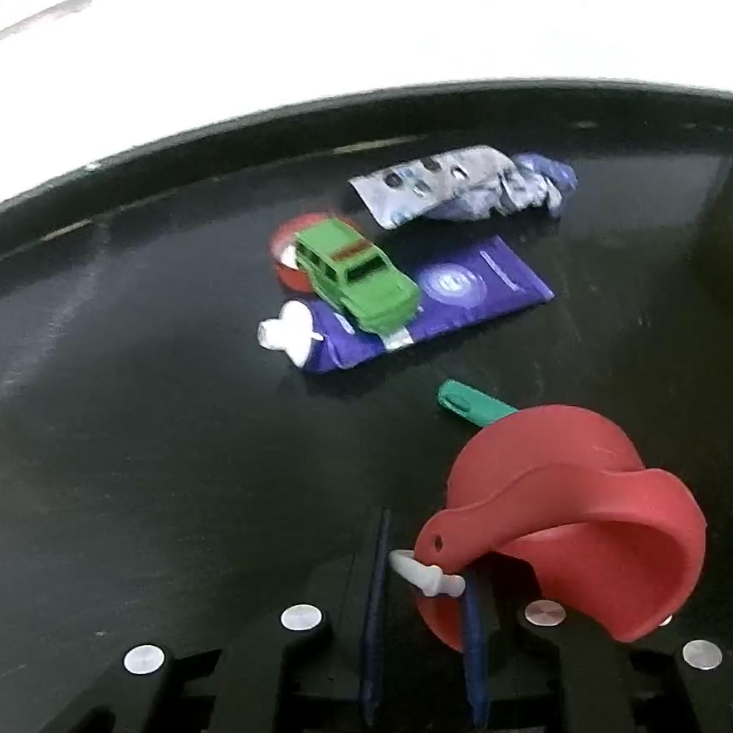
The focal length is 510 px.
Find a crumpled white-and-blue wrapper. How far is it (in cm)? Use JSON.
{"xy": [464, 187], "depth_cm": 26.8}
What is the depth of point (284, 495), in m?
0.203
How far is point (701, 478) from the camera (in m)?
0.207
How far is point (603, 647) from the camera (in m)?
0.067
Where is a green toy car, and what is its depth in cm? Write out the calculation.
Position in the image: (356, 274)
Opposite edges: (327, 302), (380, 249)
Apparent size = √((380 − 327)² + (302 − 249)²) = 75 px
True size ≈ 3.6 cm
Depth = focal length × true size ÷ apparent size = 510 × 3.6 ÷ 75 = 24.5 cm
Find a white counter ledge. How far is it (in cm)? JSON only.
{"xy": [331, 21], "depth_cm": 28.3}
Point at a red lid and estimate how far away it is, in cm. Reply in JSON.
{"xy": [284, 253], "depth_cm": 26.1}
